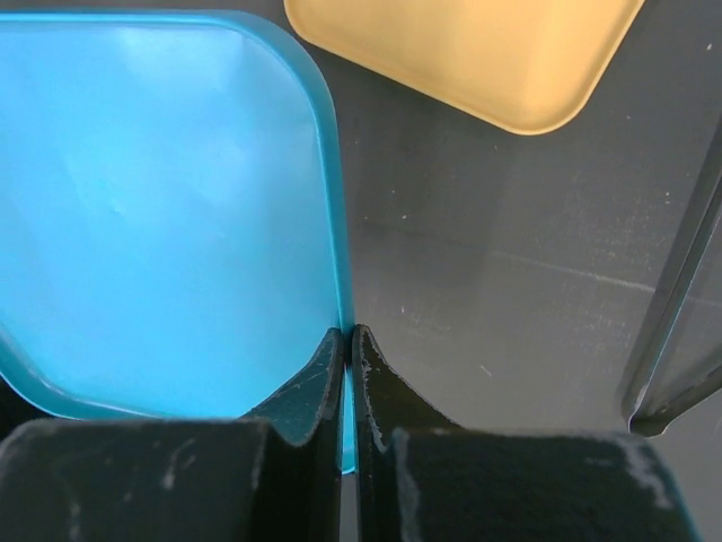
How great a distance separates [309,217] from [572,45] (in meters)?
0.23

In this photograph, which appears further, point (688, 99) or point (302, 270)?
point (688, 99)

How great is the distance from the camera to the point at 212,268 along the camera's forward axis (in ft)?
0.51

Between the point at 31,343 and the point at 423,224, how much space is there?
24.5 centimetres

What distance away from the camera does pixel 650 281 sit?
286 millimetres

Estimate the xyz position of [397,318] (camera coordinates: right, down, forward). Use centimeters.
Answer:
(2.9, 3.5, 35.0)

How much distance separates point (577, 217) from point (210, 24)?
255mm

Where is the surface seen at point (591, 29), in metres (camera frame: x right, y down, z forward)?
(0.140, -0.148, 0.264)

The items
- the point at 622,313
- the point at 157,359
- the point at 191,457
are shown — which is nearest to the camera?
the point at 191,457

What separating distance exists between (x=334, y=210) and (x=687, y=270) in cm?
26.2

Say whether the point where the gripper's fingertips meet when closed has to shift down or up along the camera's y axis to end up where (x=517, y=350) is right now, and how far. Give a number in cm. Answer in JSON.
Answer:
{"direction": "down", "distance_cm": 3.6}

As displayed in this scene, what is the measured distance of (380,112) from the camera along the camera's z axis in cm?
32.0

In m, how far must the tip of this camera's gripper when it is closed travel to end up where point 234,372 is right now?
0.06

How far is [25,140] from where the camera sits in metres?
0.15

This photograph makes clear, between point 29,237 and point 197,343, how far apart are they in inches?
3.12

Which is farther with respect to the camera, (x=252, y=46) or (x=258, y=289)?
(x=258, y=289)

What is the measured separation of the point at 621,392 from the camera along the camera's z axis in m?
0.31

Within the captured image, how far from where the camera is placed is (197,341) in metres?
0.17

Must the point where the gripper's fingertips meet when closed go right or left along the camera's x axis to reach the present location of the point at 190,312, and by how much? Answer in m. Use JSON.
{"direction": "left", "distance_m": 0.061}

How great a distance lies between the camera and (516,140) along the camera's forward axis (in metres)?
0.29

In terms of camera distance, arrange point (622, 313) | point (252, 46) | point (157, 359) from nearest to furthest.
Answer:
point (252, 46), point (157, 359), point (622, 313)

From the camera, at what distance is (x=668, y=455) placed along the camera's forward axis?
1.002ft

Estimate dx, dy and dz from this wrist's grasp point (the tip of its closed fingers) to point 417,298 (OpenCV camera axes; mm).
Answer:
(48, -2, 192)

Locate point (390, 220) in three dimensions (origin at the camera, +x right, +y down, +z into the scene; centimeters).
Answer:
(2.3, -4.1, 33.5)

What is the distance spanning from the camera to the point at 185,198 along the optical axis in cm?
14.6

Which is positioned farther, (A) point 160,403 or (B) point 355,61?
(B) point 355,61

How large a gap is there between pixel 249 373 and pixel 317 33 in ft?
0.85
